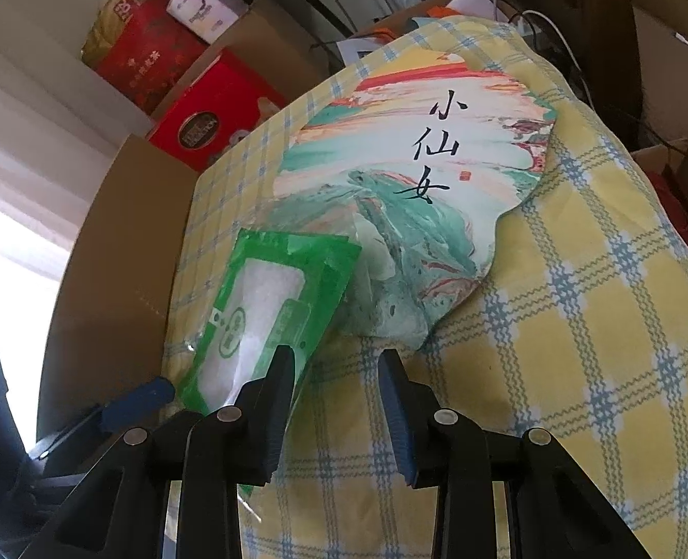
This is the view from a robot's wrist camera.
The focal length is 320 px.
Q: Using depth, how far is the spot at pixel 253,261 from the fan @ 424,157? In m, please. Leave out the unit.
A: 0.120
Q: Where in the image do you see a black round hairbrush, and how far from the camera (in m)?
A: not in this picture
